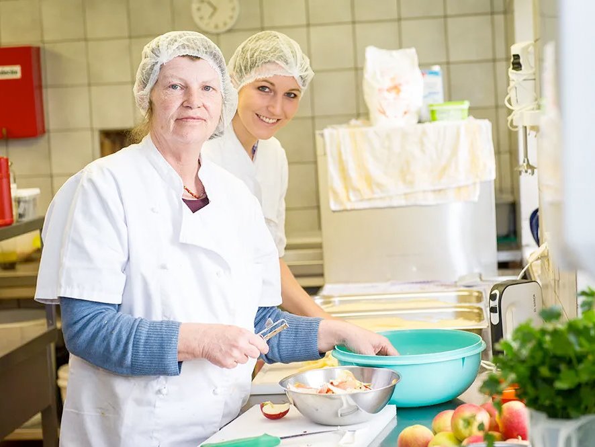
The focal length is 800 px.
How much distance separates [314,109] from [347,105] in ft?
0.56

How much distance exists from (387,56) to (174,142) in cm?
157

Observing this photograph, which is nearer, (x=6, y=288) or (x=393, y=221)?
(x=393, y=221)

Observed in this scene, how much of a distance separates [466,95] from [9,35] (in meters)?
2.45

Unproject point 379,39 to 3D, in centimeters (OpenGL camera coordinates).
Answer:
(42, 94, -411)

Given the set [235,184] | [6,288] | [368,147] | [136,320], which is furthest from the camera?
[6,288]

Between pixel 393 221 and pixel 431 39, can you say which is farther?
pixel 431 39

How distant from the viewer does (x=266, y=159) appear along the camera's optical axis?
8.58ft

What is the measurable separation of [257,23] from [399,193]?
154 cm

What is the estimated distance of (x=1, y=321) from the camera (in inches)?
135

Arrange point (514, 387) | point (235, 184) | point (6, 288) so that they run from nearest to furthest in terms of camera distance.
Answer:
point (514, 387) < point (235, 184) < point (6, 288)

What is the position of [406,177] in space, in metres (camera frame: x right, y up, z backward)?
(0.42, 0.17, -3.06)

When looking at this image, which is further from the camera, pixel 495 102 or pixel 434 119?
pixel 495 102

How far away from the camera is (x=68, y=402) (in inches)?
67.4

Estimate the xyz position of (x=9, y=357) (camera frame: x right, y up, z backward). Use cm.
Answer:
(-99, -46, -277)

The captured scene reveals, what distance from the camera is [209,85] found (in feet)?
5.75

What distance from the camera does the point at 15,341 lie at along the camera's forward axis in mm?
2967

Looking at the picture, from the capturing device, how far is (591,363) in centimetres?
83

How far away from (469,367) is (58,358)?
9.54 feet

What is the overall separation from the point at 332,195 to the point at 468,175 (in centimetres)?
52

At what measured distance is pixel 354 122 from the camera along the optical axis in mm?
3252

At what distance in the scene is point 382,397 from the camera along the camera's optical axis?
58.5 inches

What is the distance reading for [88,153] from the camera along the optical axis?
4.34 metres
